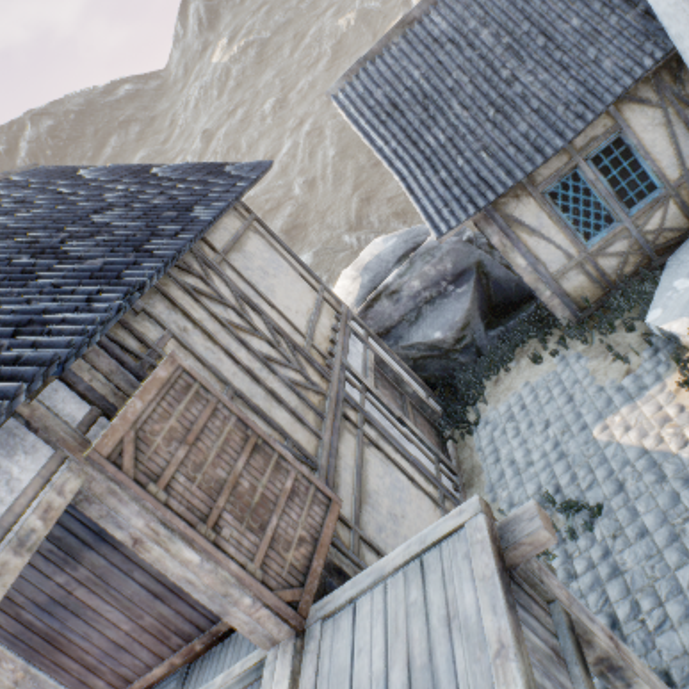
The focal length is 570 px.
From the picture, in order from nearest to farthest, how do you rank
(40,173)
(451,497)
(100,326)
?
(100,326), (451,497), (40,173)

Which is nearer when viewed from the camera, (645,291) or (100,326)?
(100,326)

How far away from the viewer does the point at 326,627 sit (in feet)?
15.6

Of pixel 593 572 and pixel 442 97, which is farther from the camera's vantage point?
pixel 442 97

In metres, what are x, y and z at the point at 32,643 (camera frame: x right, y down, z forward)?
(-3.00, 2.83, 6.17)

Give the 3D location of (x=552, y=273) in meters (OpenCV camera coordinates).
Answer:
(3.69, -1.30, 9.83)

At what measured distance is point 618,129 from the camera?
28.2 feet

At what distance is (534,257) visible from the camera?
31.7 ft

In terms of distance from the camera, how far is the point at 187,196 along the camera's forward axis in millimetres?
8030

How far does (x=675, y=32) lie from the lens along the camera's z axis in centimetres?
722

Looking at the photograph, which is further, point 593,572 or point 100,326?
point 593,572

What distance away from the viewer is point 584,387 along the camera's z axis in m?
9.09

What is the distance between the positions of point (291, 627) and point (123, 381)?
2.41 m

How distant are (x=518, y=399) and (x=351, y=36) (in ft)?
202

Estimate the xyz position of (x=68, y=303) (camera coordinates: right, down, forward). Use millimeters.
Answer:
(-2150, -353, 4561)

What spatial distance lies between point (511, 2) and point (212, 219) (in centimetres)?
653

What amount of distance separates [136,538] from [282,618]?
4.30 feet

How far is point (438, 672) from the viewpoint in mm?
3693

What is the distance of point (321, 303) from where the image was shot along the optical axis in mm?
9815

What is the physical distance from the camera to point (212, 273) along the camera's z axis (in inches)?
296

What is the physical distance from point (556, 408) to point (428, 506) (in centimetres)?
272

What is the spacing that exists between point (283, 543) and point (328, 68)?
63.3m

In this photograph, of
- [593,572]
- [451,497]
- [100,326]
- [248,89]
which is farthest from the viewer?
[248,89]
